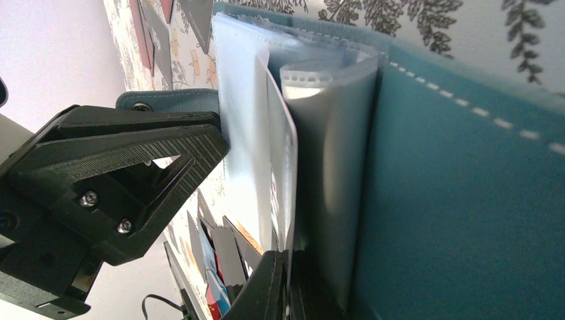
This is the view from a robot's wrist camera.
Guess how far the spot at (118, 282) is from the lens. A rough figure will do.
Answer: about 74 cm
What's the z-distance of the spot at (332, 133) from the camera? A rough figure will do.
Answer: about 7 cm
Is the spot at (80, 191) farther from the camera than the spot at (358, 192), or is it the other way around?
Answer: the spot at (80, 191)
